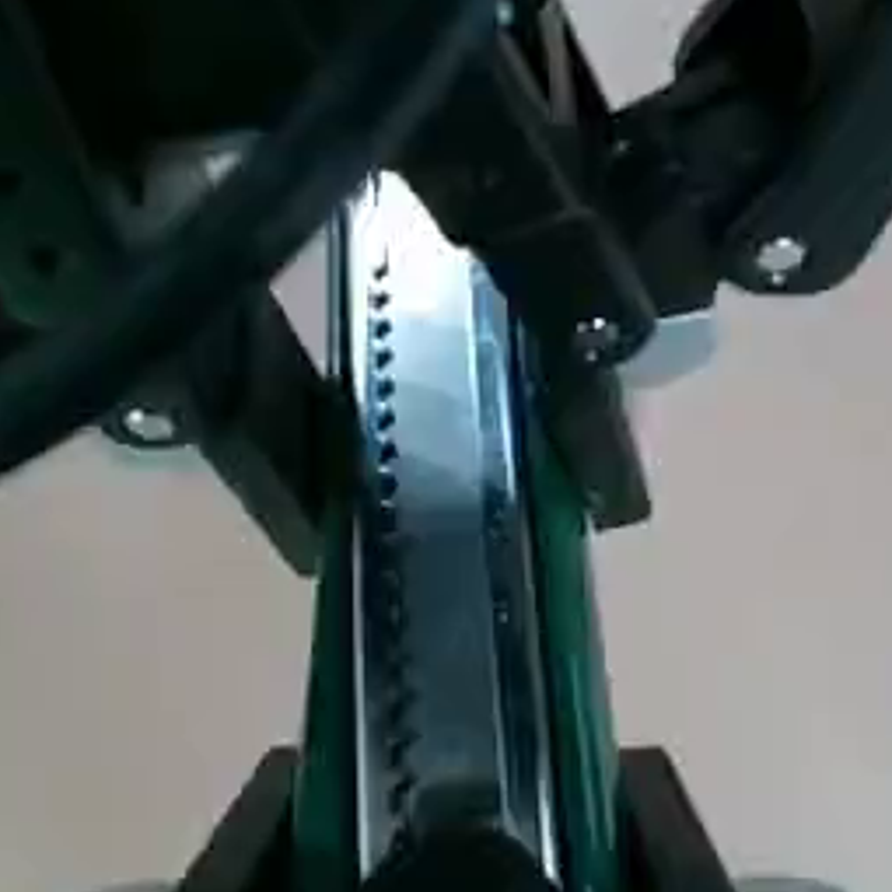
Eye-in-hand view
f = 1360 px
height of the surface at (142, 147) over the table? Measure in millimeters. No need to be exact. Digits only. 464
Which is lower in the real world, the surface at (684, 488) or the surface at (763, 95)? surface at (684, 488)
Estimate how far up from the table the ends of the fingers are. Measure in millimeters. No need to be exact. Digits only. 396
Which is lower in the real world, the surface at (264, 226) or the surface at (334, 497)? surface at (334, 497)
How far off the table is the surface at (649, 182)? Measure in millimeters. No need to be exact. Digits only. 446
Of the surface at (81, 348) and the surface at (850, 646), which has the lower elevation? surface at (850, 646)
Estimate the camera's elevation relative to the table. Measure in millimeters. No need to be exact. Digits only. 559
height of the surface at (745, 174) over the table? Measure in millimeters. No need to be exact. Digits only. 447
